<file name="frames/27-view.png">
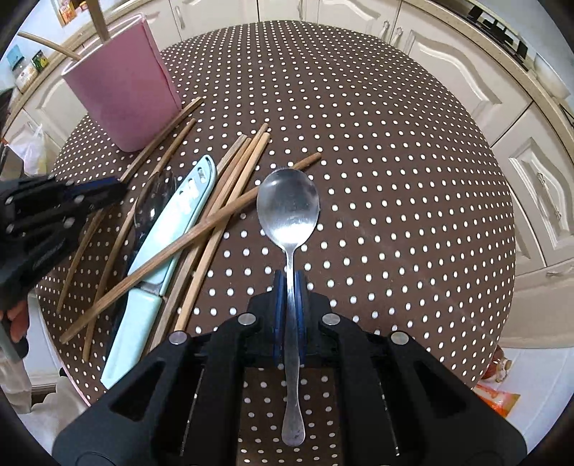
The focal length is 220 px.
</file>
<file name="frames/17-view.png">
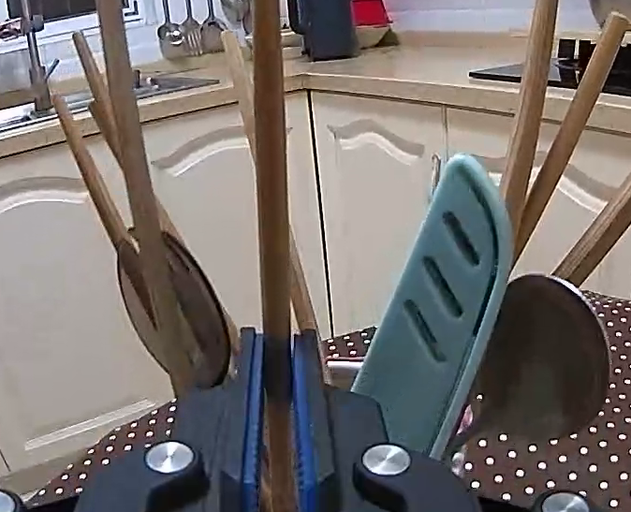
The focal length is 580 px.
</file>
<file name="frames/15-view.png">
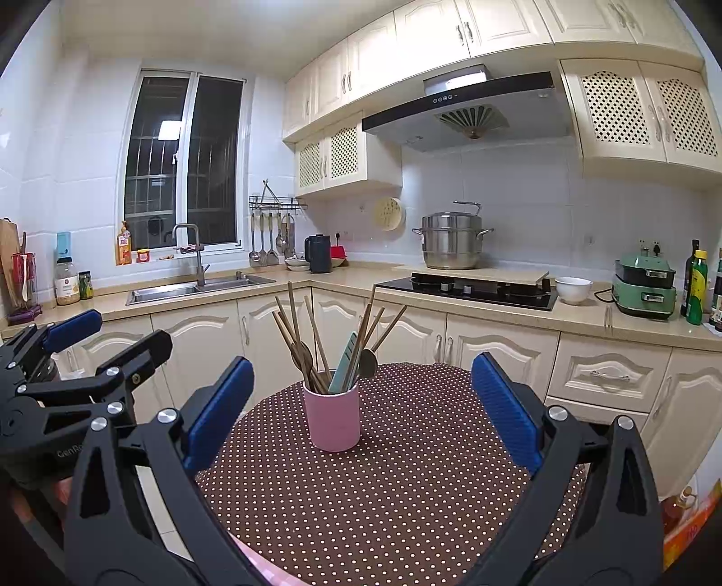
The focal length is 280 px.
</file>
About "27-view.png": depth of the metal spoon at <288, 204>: 5.2 inches
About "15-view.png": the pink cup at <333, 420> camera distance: 13.4 inches
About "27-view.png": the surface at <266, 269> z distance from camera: 5.0 inches
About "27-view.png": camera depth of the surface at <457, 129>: 6.6 inches
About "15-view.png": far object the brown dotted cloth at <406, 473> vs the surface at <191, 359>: the surface at <191, 359>
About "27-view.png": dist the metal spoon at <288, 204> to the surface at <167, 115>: 5.1 inches
